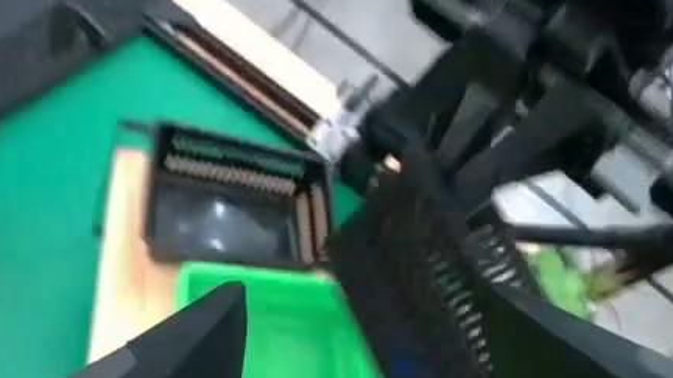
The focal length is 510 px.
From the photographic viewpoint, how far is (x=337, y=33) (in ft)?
8.106

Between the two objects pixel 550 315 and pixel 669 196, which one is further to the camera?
pixel 669 196

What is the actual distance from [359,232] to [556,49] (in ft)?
0.364

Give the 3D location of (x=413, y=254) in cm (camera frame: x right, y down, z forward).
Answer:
(2.4, 2.1, 15.9)

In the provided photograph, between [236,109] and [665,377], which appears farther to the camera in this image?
[236,109]

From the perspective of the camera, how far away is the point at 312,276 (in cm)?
36.1

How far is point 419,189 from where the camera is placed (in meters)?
0.158

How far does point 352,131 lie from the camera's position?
781 millimetres

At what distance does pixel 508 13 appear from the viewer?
0.705 ft

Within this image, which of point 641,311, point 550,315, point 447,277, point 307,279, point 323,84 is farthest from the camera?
point 641,311

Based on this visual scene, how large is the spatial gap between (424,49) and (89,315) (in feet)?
8.389

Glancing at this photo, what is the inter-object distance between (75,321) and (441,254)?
437mm

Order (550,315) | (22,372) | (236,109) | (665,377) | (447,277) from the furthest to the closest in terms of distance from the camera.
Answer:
1. (236,109)
2. (22,372)
3. (447,277)
4. (550,315)
5. (665,377)

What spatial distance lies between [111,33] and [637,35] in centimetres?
63.7

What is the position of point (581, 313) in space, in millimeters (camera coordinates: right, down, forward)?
(282, 144, 579)

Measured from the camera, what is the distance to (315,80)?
0.847 m

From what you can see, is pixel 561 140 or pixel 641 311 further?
pixel 641 311

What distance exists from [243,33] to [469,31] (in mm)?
667

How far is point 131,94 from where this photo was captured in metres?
0.652

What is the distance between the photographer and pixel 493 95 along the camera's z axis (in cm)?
21.4

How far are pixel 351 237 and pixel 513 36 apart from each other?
4.25 inches

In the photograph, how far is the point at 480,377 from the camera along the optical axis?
5.80 inches

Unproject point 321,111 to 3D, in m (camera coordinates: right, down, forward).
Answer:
(-0.024, -0.121, 0.806)
